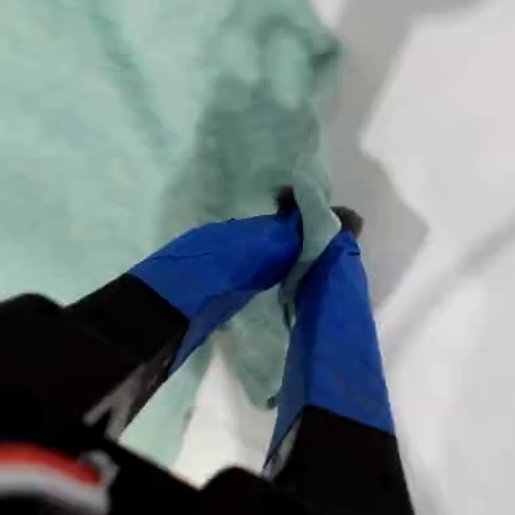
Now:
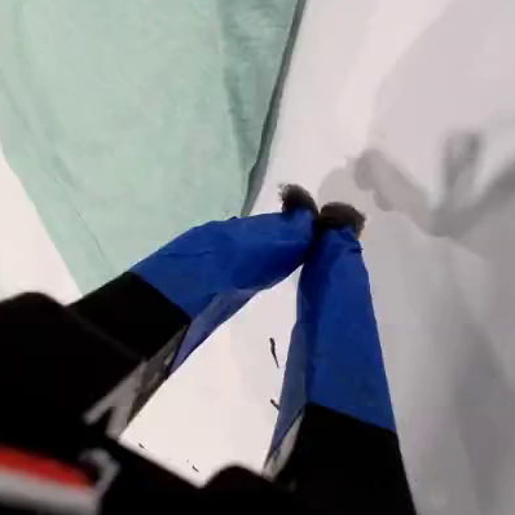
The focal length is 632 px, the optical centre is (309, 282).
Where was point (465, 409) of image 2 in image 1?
out of view
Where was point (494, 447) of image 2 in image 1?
out of view
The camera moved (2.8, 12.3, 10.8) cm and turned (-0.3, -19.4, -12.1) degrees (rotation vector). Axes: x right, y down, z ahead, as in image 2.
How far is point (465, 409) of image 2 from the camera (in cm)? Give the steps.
In image 1: out of view, so can't triangulate
Depth by eye ~ 15.8 cm
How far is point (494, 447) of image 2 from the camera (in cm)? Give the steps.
In image 1: out of view, so can't triangulate
Depth by eye ~ 15.5 cm
